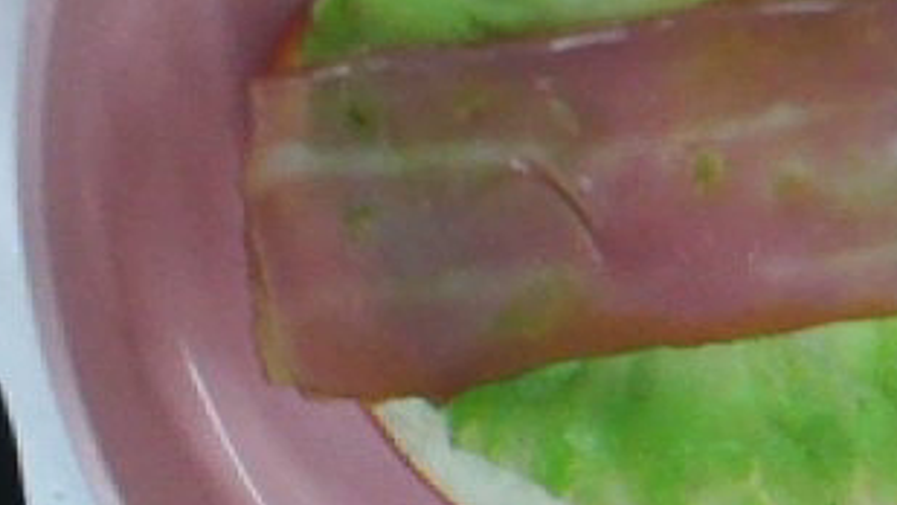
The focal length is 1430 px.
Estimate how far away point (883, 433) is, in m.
0.198
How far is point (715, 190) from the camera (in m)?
0.181
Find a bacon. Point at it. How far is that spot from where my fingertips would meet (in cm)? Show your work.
Where the fingertips would meet: at (586, 473), depth ≈ 12.1 cm
Bacon: at (730, 166), depth ≈ 18.1 cm
Ahead = object depth - fingertip depth = 18.1 - 12.1 = 6.0 cm
Right of the fingertips ≈ 1.8 cm
Down from the fingertips ≈ -2.3 cm
Total distance = sqrt(ahead^2 + right^2 + down^2) = sqrt(6.0^2 + 1.8^2 + (-2.3)^2) = 6.7 cm
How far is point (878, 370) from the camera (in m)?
0.197
